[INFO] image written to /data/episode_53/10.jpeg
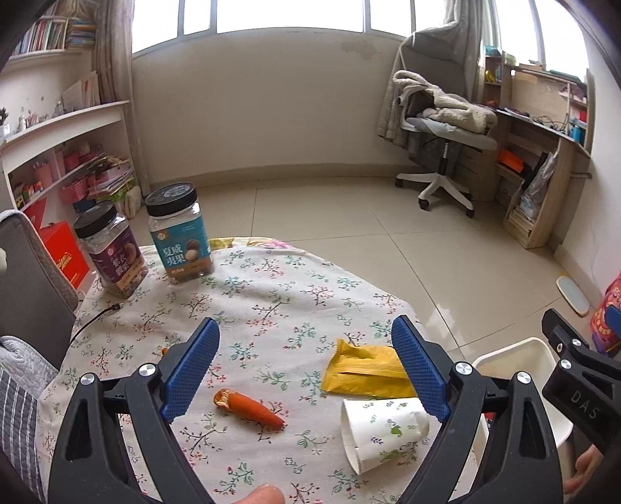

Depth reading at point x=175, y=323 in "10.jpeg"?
Point x=175, y=323 in "10.jpeg" sits 32.3 cm from the camera.

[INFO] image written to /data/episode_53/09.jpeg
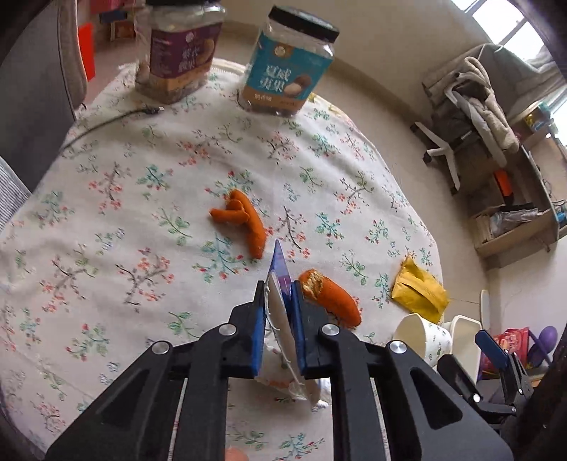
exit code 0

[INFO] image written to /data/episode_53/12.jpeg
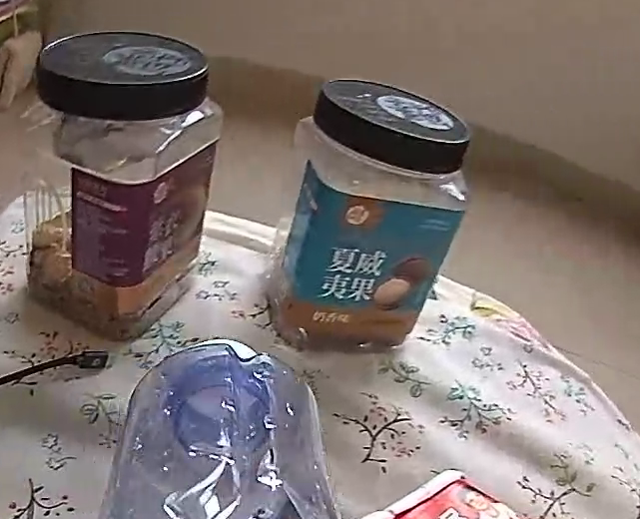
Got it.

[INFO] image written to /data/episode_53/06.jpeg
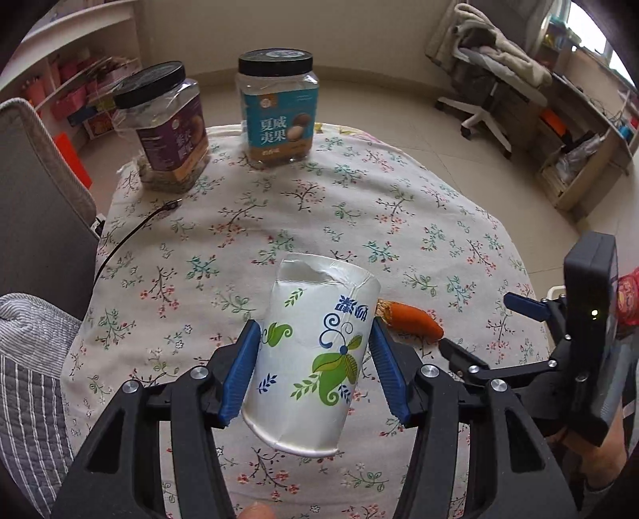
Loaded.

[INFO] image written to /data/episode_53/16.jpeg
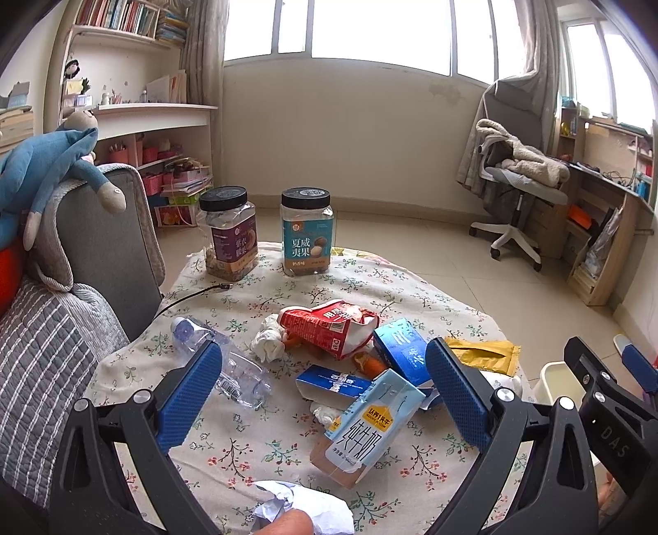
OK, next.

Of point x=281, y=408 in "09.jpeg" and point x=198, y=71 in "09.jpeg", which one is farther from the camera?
Of point x=198, y=71 in "09.jpeg" and point x=281, y=408 in "09.jpeg", the one farther from the camera is point x=198, y=71 in "09.jpeg".

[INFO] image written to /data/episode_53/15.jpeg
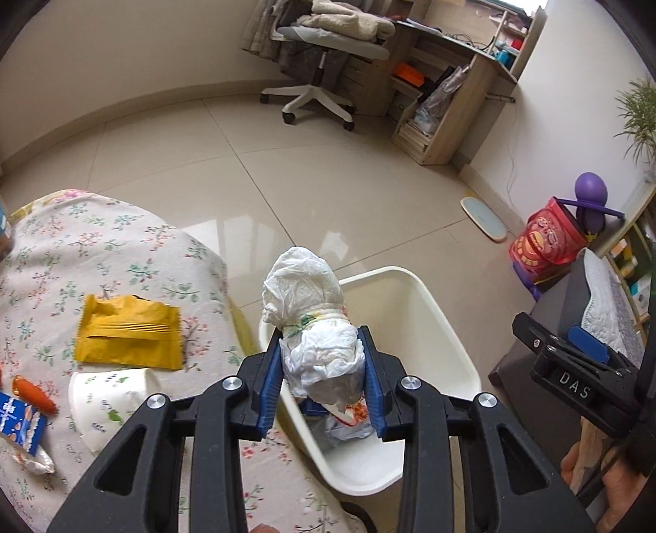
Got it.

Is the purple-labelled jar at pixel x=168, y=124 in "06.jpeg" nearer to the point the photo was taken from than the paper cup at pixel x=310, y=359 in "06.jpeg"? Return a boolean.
false

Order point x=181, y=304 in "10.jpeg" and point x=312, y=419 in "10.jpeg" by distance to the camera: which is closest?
For point x=181, y=304 in "10.jpeg" versus point x=312, y=419 in "10.jpeg", closer to the camera is point x=312, y=419 in "10.jpeg".

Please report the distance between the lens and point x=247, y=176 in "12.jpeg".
The range from the camera to point x=247, y=176 in "12.jpeg" is 120.7 cm.

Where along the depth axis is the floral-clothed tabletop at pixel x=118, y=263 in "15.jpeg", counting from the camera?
The floral-clothed tabletop at pixel x=118, y=263 in "15.jpeg" lies at roughly 22.8 cm from the camera.

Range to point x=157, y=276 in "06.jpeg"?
Measured from the camera, point x=157, y=276 in "06.jpeg" is 23.3 cm away.

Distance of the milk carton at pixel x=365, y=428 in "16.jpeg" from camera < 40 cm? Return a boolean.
true

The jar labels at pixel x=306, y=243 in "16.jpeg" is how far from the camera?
Seen from the camera, the jar labels at pixel x=306, y=243 in "16.jpeg" lies at a depth of 46.6 cm.

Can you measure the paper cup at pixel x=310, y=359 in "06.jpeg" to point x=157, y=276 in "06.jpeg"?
Between the paper cup at pixel x=310, y=359 in "06.jpeg" and point x=157, y=276 in "06.jpeg", the distance is 22.3 cm.

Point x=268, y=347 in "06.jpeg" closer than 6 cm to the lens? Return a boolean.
false

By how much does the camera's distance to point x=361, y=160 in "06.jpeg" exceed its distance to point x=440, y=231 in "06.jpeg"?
From the viewpoint, point x=361, y=160 in "06.jpeg" is farther than point x=440, y=231 in "06.jpeg" by approximately 4.8 cm.

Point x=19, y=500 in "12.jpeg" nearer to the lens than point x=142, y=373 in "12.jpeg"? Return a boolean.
true

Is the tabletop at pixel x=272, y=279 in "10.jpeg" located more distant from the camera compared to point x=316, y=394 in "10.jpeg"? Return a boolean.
true

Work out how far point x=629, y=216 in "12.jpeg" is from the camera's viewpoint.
The image puts point x=629, y=216 in "12.jpeg" at a depth of 161.7 cm.

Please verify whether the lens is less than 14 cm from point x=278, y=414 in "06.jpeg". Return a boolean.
true

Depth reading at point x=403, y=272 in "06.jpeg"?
Seen from the camera, point x=403, y=272 in "06.jpeg" lies at a depth of 26.4 cm.

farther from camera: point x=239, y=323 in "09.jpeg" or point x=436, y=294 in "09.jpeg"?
Between point x=239, y=323 in "09.jpeg" and point x=436, y=294 in "09.jpeg", the one lying at greater depth is point x=436, y=294 in "09.jpeg".

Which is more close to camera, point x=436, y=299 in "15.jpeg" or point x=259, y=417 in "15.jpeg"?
Of point x=436, y=299 in "15.jpeg" and point x=259, y=417 in "15.jpeg", the lower depth value goes to point x=259, y=417 in "15.jpeg".

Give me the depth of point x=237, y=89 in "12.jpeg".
The image puts point x=237, y=89 in "12.jpeg" at a depth of 157.5 cm.

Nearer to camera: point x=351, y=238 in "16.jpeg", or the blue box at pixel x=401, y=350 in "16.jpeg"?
Between point x=351, y=238 in "16.jpeg" and the blue box at pixel x=401, y=350 in "16.jpeg", the one closer to the camera is the blue box at pixel x=401, y=350 in "16.jpeg".

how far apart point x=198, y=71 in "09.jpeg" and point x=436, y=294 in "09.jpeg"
Point x=198, y=71 in "09.jpeg" and point x=436, y=294 in "09.jpeg" are 46.3 cm apart.

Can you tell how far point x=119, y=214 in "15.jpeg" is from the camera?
From where the picture was taken, point x=119, y=214 in "15.jpeg" is about 29.0 cm away.

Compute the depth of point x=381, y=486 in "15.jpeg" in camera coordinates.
The camera sees point x=381, y=486 in "15.jpeg" at a depth of 16.7 cm.

